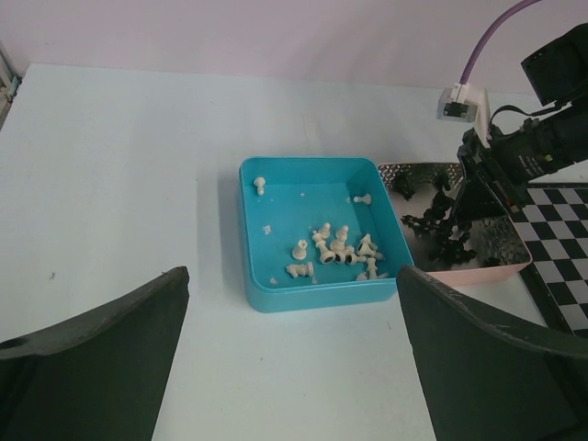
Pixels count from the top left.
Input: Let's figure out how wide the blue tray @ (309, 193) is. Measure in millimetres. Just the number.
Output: 189
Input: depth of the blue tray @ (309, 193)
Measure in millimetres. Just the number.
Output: 509
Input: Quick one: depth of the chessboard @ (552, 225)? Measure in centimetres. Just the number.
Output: 53.6
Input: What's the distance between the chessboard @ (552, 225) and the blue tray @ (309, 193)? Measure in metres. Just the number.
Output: 0.372
